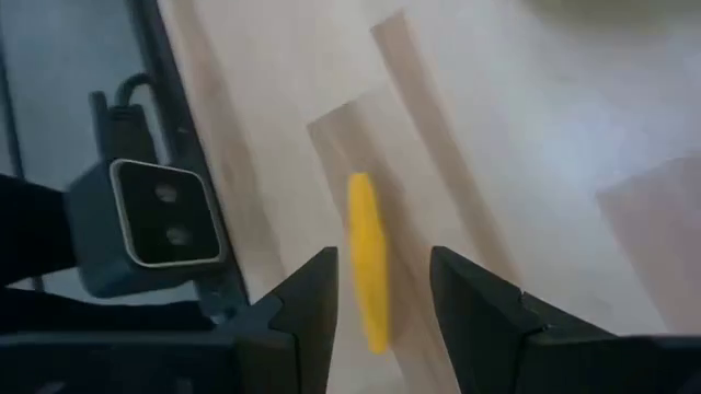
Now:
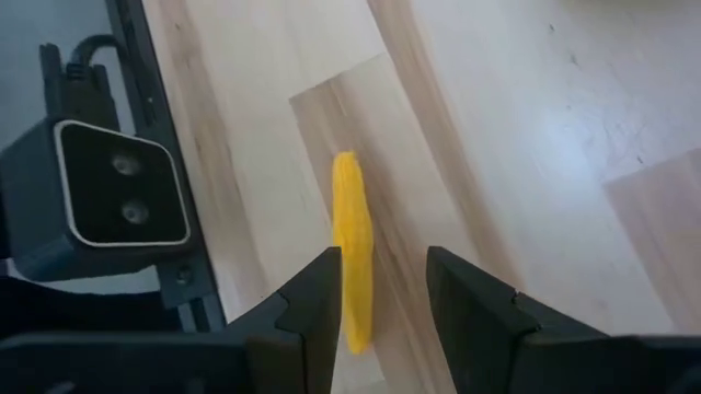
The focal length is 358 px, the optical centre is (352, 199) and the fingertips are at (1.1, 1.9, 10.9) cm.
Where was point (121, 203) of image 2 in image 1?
[166, 227]
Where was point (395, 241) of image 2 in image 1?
[408, 253]
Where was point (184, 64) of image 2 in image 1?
[211, 97]
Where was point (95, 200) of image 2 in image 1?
[146, 227]
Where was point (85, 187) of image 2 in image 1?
[137, 216]
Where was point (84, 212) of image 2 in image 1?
[139, 239]
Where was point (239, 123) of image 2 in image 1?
[262, 148]
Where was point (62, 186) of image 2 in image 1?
[119, 217]
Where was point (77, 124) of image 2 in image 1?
[127, 161]
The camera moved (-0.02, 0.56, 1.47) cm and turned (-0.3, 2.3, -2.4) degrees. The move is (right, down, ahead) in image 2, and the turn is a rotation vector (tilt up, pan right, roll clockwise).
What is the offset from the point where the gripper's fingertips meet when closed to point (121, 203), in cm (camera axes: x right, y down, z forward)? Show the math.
In image 1: (166, 227)
Lens distortion: small
With the camera's turn undone = (166, 227) rotated by (0.3, -2.3, 2.4) degrees = (146, 217)
Disparity in x = 146 − 121 = 25 px
Pixels from centre = 146 − 352 = -206 px
Depth = (focal length × move right − pixels from centre × move ahead) ÷ disparity = (358 × (-0.02) − (-206) × 1.47) ÷ 25 = (-7.16 − (-302.82)) ÷ 25 = 295.66 ÷ 25 = 11.8 cm
Right of the camera = (x − centre x) × depth ÷ focal length = (121 − 352) × 11.8 ÷ 358 = -7.6 cm
Down from the camera = (y − centre y) × depth ÷ focal length = (203 − 199) × 11.8 ÷ 358 = 0.1 cm
From the fingertips = (right, down, depth) − fingertips = (-7.6, 0.1, 11.8) − (1.1, 1.9, 10.9) = (-8.7, -1.8, 0.9) cm
Between the fingers? no
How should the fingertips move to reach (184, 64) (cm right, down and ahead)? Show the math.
In image 1: (211, 97)
Lens distortion: small
With the camera's turn undone = (211, 97) rotated by (0.3, -2.3, 2.4) degrees = (198, 87)
Disparity in y = 87 − 64 = 23 px
Pixels from centre = 87 − 199 = -112 px
Depth = (focal length × move down − pixels from centre × move ahead) ÷ disparity = (358 × 0.56 − (-112) × 1.47) ÷ 23 = (200.48 − (-164.64)) ÷ 23 = 365.12 ÷ 23 = 15.9 cm
Right of the camera = (x − centre x) × depth ÷ focal length = (184 − 352) × 15.9 ÷ 358 = -7.5 cm
Down from the camera = (y − centre y) × depth ÷ focal length = (64 − 199) × 15.9 ÷ 358 = -6.0 cm
From the fingertips = (right, down, depth) − fingertips = (-7.5, -6.0, 15.9) − (1.1, 1.9, 10.9) = (-8.6, -7.9, 5.0) cm
Between the fingers? no
